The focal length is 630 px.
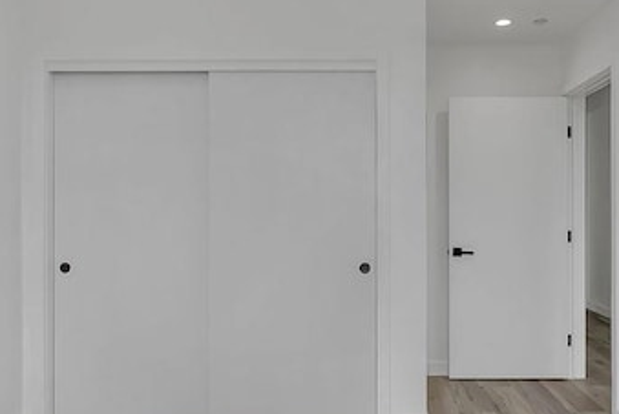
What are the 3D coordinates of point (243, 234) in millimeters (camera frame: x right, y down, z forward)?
(-342, 146, 3439)

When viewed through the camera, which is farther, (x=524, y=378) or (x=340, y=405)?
(x=524, y=378)

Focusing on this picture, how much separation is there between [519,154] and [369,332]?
1.81m

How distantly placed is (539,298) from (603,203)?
9.80 ft

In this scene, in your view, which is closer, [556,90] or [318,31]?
[318,31]

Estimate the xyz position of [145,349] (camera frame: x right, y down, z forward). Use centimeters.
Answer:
(-88, 78, 357)

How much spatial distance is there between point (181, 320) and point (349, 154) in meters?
1.29

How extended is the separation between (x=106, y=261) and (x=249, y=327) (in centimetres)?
86

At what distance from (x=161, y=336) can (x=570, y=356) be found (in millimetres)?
2726

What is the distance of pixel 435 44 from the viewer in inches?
177

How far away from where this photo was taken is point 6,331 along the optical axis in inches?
134

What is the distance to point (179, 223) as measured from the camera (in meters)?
3.55

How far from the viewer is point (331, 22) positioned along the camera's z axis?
3379mm

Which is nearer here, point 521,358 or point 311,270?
point 311,270

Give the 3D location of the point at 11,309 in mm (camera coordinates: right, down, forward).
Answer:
(-1525, 530, 3459)

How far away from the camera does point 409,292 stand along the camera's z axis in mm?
3336

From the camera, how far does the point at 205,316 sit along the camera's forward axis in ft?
11.6

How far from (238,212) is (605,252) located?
4828 millimetres

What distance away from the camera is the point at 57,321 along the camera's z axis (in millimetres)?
3614

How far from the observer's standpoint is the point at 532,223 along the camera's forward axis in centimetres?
429

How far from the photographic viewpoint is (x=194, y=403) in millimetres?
3544
